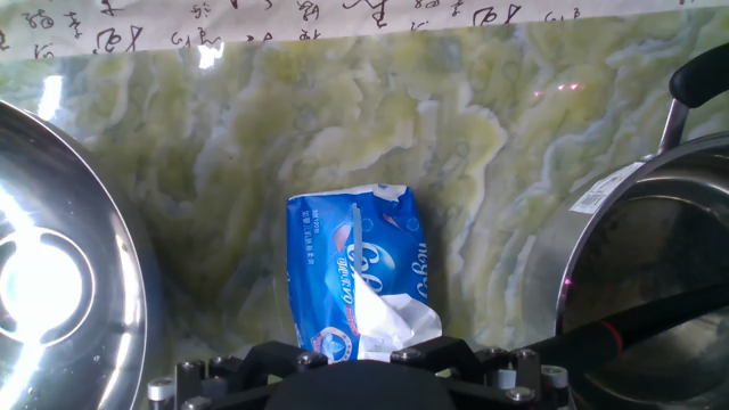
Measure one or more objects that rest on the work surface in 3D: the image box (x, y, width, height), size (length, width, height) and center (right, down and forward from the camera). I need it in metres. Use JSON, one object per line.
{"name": "blue tissue pack", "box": [287, 184, 140, 178], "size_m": [0.125, 0.106, 0.049], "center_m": [-0.005, 0.051, 0.401]}

